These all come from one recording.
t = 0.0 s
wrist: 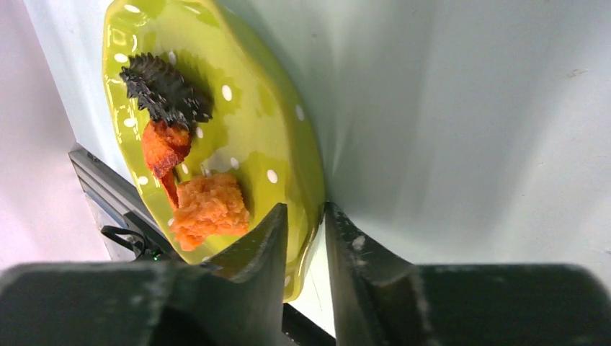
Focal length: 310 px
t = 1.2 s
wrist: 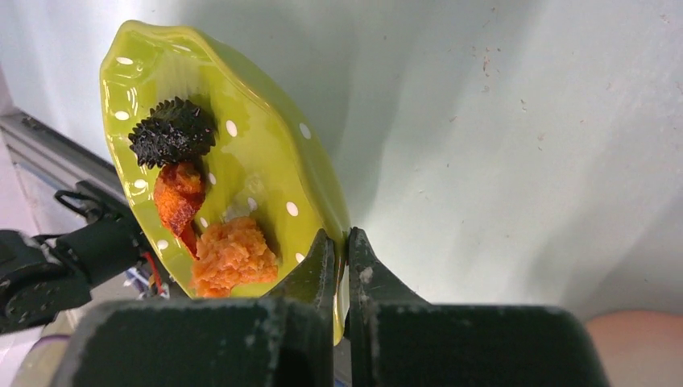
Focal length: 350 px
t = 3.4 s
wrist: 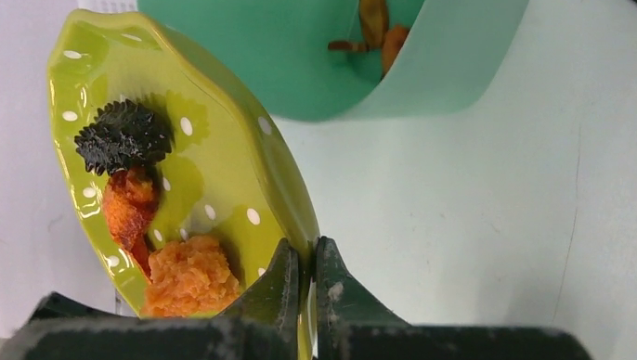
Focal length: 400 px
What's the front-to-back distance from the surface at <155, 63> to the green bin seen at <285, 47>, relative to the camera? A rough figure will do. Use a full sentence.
The difference in camera distance, the green bin seen at <285, 47> minus the surface at <155, 63>, is 9 in.
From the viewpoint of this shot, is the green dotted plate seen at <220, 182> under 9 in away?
yes
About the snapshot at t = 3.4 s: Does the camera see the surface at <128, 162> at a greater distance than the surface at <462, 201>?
no
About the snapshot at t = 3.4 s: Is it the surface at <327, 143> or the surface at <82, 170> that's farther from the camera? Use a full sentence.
Measured from the camera, the farther of the surface at <327, 143> and the surface at <82, 170> is the surface at <327, 143>.
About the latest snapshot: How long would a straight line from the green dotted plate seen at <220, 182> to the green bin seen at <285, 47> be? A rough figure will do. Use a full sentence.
The 3D distance between the green dotted plate seen at <220, 182> and the green bin seen at <285, 47> comes to 10 in.
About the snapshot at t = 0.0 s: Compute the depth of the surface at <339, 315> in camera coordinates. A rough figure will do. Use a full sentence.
The range from the camera to the surface at <339, 315> is 4 in.
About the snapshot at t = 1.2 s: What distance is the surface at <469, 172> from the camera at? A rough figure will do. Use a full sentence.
The surface at <469, 172> lies at roughly 7 in from the camera.
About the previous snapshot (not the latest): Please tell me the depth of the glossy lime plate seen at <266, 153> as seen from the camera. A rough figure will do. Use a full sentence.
The depth of the glossy lime plate seen at <266, 153> is 6 in.
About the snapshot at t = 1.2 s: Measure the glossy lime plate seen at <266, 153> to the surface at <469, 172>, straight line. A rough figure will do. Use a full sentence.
The distance of the glossy lime plate seen at <266, 153> from the surface at <469, 172> is about 4 in.
